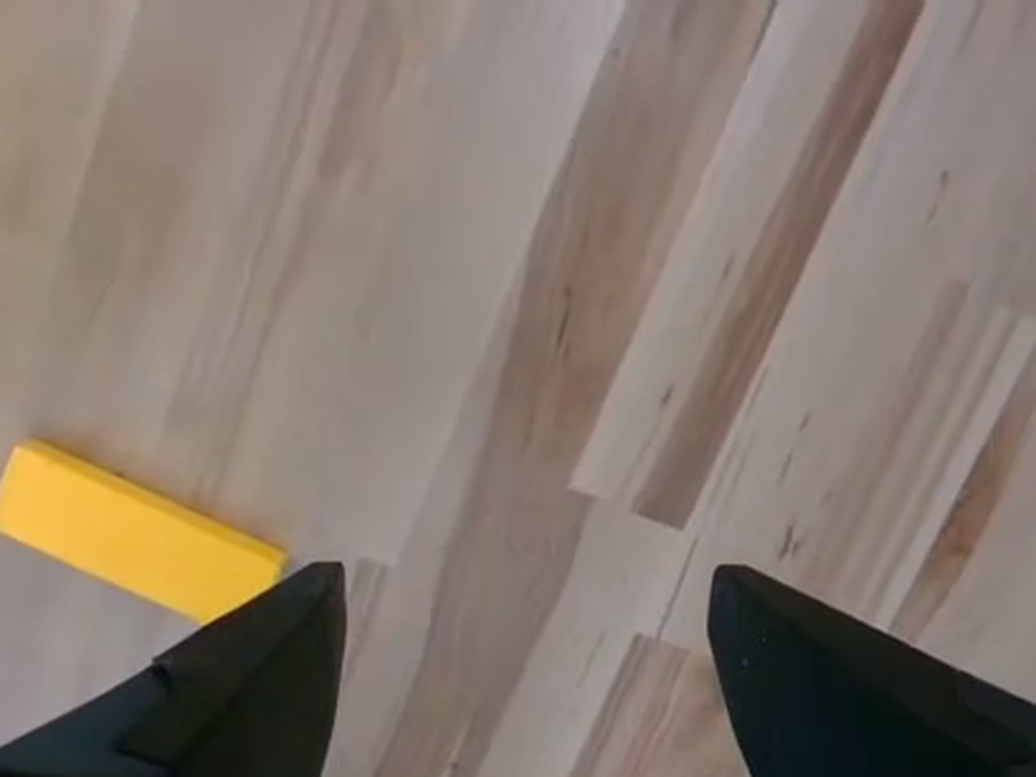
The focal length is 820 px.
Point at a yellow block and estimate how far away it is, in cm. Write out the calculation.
Position in the image: (72, 509)
Opposite edges: (115, 582), (154, 495)
Span in pixels = sqrt((154 - 115)**2 + (582 - 495)**2) = 95 px
Real span ~ 3.2 cm
Depth = focal length * real span / span in pixels = 820 * 3.2 / 95 = 27.6 cm
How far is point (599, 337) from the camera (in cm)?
26.7
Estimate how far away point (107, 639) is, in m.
0.28
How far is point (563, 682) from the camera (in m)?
0.29
